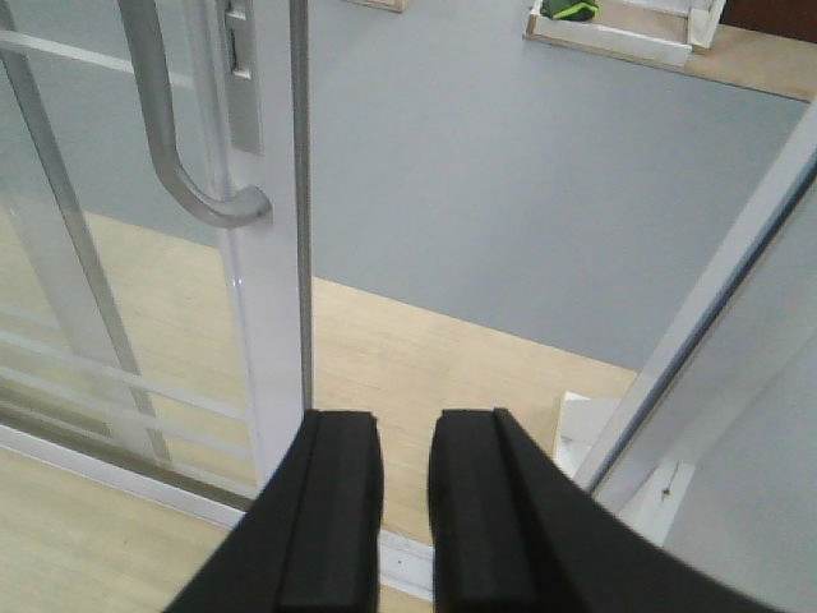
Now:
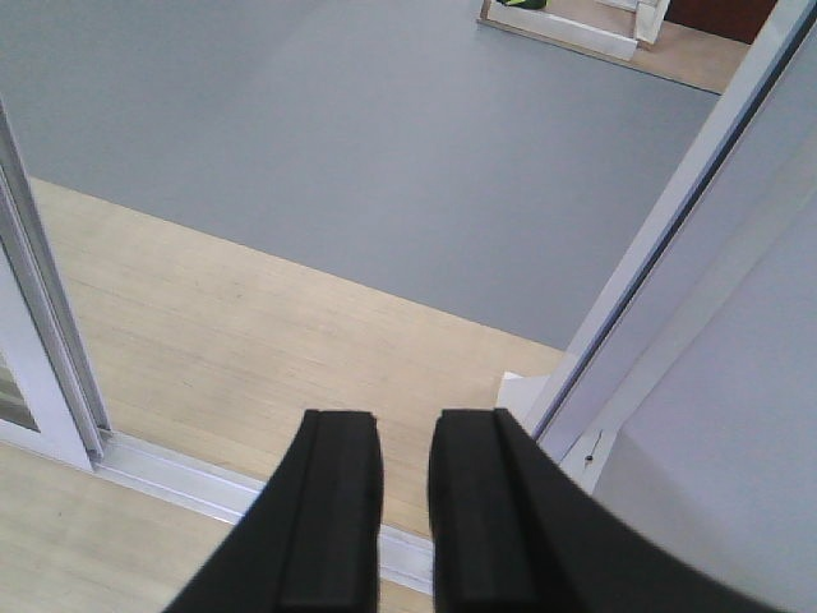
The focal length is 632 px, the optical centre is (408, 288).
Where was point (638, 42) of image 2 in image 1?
[692, 47]
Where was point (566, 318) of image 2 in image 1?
[629, 335]
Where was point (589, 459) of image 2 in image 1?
[665, 491]
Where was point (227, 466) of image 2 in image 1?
hidden
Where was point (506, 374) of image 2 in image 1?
[567, 395]
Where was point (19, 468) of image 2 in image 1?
[85, 497]
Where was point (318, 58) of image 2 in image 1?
[365, 82]
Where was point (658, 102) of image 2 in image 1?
[716, 107]
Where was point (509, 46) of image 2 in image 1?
[557, 59]
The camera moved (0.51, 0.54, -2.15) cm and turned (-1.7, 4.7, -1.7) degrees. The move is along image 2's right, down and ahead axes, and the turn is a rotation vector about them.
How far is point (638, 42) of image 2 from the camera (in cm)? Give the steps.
Same point in image 1: (692, 47)
Lens distortion: small
Corrected for the turn = (692, 47) rotated by (1.7, -4.7, 1.7) degrees = (642, 41)
Disparity in x = 642 - 638 = 4 px, too small to triangulate
Estimated depth ≈ 261.2 cm
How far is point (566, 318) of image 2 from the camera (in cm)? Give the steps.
Same point in image 1: (629, 335)
Lens distortion: small
Corrected for the turn = (629, 335) rotated by (1.7, -4.7, 1.7) degrees = (571, 321)
Disparity in x = 571 - 566 = 5 px, too small to triangulate
Estimated depth ≈ 152.5 cm
